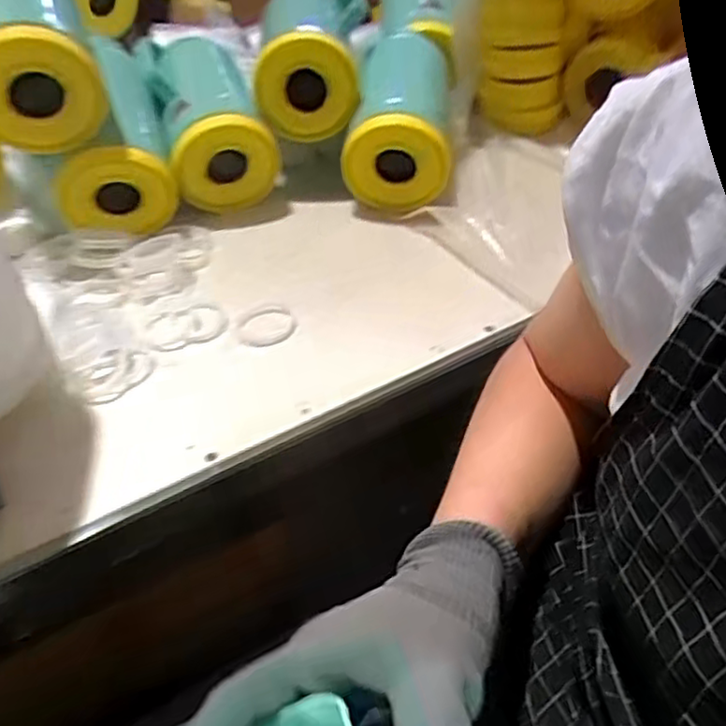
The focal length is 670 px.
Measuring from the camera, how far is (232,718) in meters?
0.264

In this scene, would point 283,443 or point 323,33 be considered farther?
point 323,33

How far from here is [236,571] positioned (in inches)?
34.53

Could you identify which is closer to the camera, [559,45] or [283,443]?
[283,443]

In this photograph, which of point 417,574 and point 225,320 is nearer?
point 417,574

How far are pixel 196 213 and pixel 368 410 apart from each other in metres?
0.496

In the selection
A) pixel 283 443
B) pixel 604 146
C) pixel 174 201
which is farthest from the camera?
pixel 174 201

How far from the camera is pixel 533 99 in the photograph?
116.1 centimetres

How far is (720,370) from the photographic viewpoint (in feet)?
0.817

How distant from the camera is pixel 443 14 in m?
1.177

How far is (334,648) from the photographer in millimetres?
288

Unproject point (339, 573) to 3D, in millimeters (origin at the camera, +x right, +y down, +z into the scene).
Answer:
(-34, 300, 952)

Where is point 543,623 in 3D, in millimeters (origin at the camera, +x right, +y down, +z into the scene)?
(110, 159, 408)

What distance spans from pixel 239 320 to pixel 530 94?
0.713 m

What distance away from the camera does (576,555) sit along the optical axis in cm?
41.4

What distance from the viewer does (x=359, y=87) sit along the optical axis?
1036 mm

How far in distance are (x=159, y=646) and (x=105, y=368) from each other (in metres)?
0.406

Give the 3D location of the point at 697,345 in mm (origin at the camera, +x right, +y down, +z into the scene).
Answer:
(128, -7, 257)

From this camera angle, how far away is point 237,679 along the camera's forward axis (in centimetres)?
27.6

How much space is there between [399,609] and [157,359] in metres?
0.467

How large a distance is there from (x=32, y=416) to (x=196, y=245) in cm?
34.7

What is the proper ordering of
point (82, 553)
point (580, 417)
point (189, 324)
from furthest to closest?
point (189, 324)
point (82, 553)
point (580, 417)

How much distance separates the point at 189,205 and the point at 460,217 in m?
0.396
